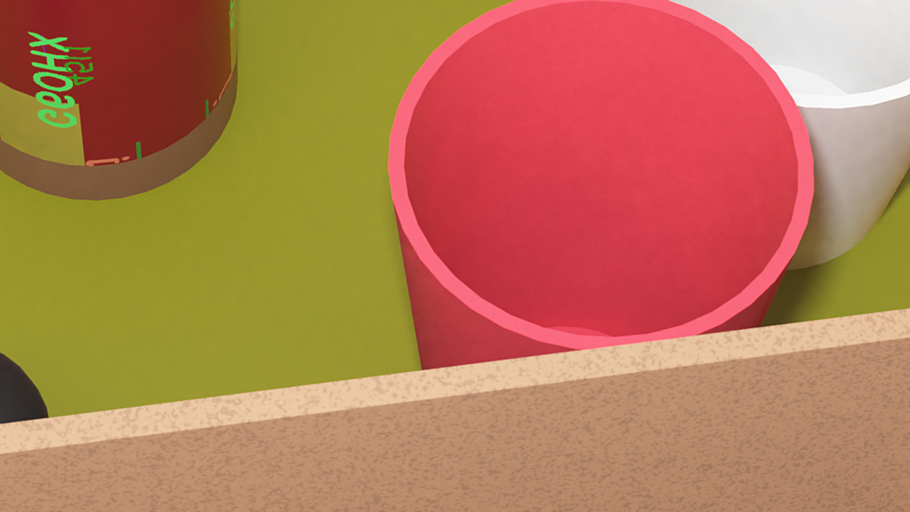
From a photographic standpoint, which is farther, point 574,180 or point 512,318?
point 574,180

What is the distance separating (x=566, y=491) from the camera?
630 mm

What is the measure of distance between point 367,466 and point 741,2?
234 millimetres

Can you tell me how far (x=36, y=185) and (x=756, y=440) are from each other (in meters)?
0.238

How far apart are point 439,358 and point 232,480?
107mm

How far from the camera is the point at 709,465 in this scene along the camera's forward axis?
63.1 cm

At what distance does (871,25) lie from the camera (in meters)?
0.803

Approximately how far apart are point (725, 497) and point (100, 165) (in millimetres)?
207

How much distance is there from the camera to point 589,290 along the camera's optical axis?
30.62 inches

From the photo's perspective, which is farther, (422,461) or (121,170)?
(121,170)

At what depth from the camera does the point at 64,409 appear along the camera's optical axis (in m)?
0.779

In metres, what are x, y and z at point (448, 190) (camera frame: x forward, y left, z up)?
(0.725, 0.001, 0.013)

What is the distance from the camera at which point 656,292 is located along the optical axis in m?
0.767

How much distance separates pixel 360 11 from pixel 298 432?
0.256 m

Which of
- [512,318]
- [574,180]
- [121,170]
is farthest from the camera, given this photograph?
[121,170]

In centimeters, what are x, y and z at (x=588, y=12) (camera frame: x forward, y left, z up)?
(70.4, -2.6, 4.8)

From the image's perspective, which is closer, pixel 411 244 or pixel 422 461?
pixel 422 461

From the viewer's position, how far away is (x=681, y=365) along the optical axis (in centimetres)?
59.6

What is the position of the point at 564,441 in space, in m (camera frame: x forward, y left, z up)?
(0.613, -0.019, -0.032)

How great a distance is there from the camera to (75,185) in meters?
0.801

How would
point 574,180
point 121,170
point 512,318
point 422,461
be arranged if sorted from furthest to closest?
1. point 121,170
2. point 574,180
3. point 512,318
4. point 422,461

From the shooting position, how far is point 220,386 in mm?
783

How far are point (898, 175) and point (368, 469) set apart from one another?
0.209 metres
